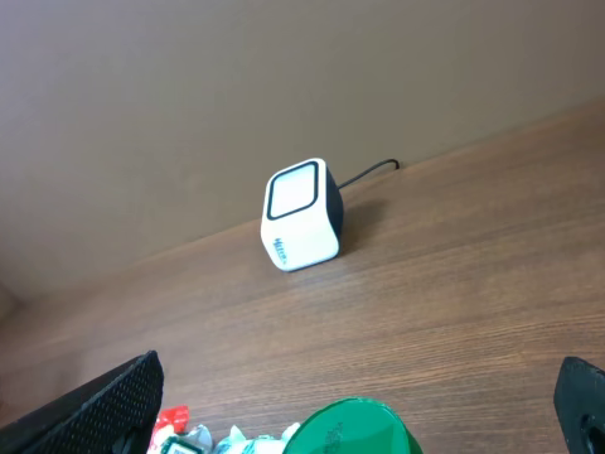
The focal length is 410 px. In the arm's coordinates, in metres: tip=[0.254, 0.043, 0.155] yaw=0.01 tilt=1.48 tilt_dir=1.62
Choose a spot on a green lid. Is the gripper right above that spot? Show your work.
Green lid: at (356, 428)
Going straight down, the gripper lands: below the picture
Error right in the picture ~ -0.040 m
Error up in the picture ~ 0.051 m
Picture right, in the arm's axes = (cos(yaw), sin(yaw)) = (cos(0.01), sin(0.01)) = (1.000, 0.010)
Picture up, in the arm's axes = (-sin(yaw), cos(yaw)) = (-0.010, 1.000)
Move = error right * picture right + error up * picture up = -0.040 * (1.000, 0.010) + 0.051 * (-0.010, 1.000) = (-0.041, 0.051) m
Goal = tip + move = (0.254, 0.043) + (-0.041, 0.051) = (0.213, 0.094) m
Length of the move = sqrt((-0.041)**2 + 0.051**2) = 0.065 m
Lined up (within 0.02 m)? 0.065 >= 0.02, so no
